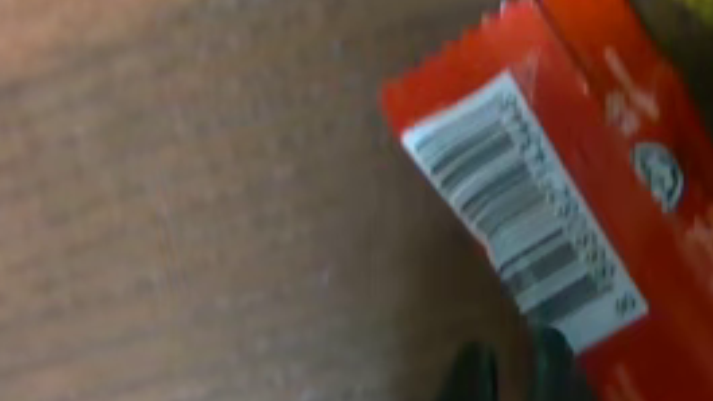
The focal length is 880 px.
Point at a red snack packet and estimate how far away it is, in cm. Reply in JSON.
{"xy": [544, 119], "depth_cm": 10.5}
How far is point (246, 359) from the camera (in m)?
0.116
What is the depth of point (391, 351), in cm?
11.3
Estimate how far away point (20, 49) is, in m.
0.129
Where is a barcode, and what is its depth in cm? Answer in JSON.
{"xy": [480, 146], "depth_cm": 10.6}
